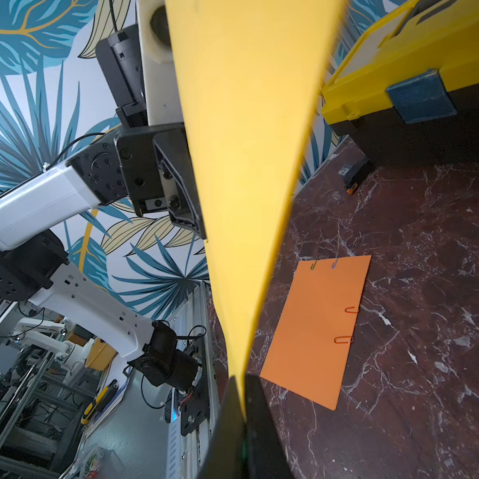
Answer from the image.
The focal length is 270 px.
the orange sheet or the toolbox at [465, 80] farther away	the orange sheet
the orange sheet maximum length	0.21 m
